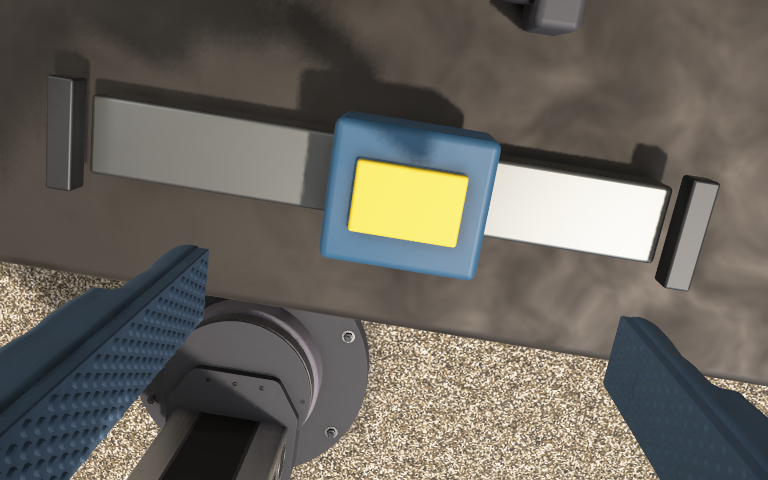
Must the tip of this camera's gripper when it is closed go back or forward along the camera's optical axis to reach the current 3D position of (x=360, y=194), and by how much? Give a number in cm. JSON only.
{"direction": "forward", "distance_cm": 14.4}

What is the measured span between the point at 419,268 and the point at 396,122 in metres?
0.08

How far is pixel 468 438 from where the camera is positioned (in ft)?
4.53

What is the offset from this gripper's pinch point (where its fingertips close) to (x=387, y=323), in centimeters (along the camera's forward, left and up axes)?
(26.0, 0.5, -3.5)

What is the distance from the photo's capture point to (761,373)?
46.0 cm

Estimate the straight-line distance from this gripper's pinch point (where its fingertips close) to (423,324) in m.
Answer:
0.26

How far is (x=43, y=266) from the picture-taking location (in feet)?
1.53

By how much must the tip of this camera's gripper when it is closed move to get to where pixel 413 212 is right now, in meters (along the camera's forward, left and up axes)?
(0.145, -0.008, 0.039)

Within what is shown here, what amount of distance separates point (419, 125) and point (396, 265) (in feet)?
0.26

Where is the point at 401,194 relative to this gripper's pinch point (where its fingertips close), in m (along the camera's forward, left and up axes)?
(0.143, -0.002, 0.049)

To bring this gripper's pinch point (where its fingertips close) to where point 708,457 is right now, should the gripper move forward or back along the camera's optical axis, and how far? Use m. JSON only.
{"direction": "back", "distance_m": 0.066}

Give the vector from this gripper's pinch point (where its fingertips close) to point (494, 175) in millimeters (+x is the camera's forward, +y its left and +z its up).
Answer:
(146, -52, 59)

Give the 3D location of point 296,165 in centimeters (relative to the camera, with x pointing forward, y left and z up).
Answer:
(40.5, 5.4, 4.6)

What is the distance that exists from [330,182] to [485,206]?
8.5 centimetres

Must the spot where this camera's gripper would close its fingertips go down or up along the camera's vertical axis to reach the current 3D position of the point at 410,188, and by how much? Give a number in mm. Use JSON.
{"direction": "up", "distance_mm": 52}

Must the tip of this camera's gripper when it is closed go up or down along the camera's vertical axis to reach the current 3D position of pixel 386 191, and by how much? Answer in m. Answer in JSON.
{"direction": "up", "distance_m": 0.050}

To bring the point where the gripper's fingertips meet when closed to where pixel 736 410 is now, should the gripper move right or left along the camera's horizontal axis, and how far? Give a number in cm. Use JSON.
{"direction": "right", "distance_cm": 7.2}

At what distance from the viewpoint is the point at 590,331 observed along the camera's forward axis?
18.03 inches

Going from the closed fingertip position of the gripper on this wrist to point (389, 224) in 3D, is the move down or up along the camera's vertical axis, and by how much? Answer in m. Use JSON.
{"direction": "up", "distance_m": 0.033}

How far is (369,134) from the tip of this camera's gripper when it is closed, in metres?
0.16
